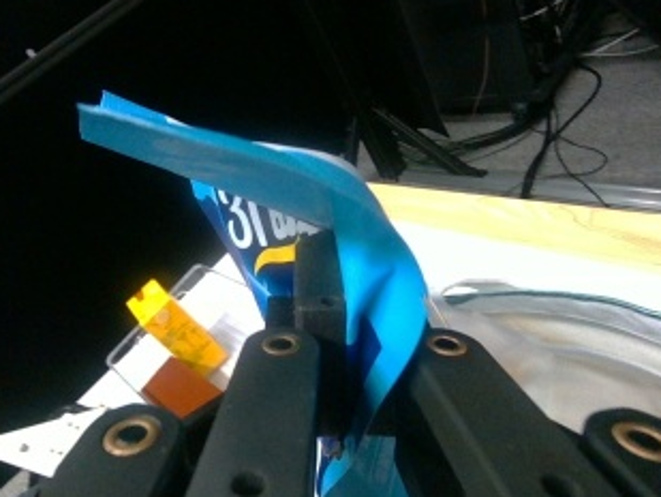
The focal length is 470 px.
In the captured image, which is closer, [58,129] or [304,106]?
[58,129]

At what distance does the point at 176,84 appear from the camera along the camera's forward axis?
4.206 ft

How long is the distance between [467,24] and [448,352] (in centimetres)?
161.3

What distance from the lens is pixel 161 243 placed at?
134.4 cm

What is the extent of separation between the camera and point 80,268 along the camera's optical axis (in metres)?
1.200

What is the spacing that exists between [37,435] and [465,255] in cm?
41.5

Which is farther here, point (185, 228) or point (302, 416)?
point (185, 228)

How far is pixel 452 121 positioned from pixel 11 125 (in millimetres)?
1454

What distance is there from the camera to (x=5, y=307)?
3.628 ft

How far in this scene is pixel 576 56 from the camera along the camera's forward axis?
71.23 inches

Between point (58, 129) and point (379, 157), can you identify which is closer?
point (58, 129)

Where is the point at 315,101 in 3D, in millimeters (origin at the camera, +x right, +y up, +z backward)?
(-56, 512, -1627)

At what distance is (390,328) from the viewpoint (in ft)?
0.254

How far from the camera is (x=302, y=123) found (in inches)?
63.58

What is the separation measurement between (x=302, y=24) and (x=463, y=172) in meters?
0.719

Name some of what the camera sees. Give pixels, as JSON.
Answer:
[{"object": "blue foil", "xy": [341, 219]}]

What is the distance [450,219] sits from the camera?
22.31 inches

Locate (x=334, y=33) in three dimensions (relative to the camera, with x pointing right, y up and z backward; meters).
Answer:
(0.011, 0.686, -1.488)
